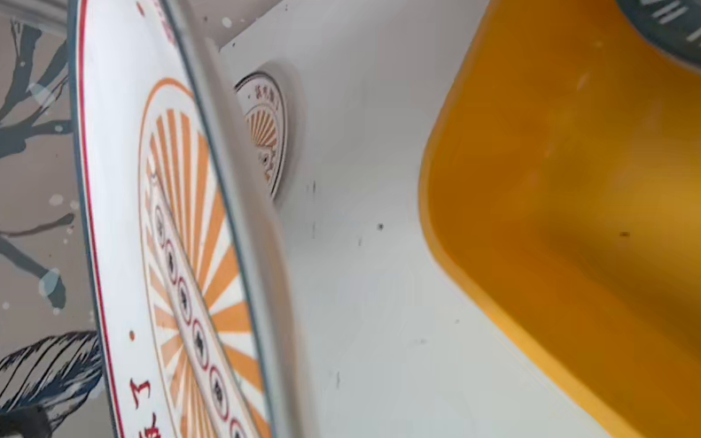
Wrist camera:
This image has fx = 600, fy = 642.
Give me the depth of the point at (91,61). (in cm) 16.7 cm
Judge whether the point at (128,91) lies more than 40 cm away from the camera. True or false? False
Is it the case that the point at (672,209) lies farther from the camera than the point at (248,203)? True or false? True
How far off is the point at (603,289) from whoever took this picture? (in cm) 29.2 cm
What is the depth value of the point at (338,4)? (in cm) 53.8 cm
